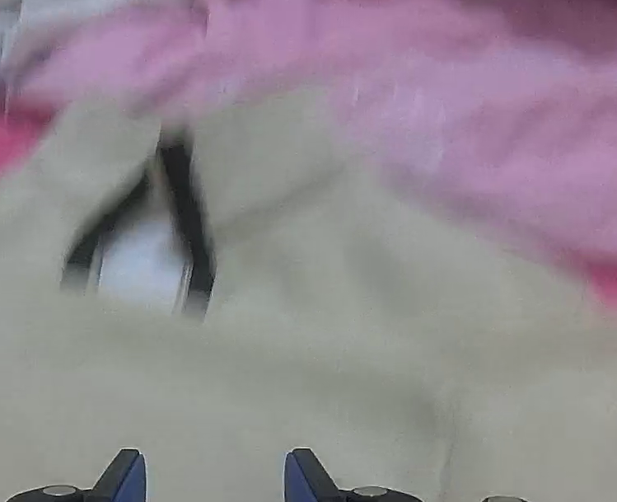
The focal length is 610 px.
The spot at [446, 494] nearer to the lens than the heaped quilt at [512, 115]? yes
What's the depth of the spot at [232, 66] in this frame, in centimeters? 39.9
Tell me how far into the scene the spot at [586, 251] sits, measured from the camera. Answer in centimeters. 31.2
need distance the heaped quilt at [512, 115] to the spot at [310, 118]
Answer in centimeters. 13.0
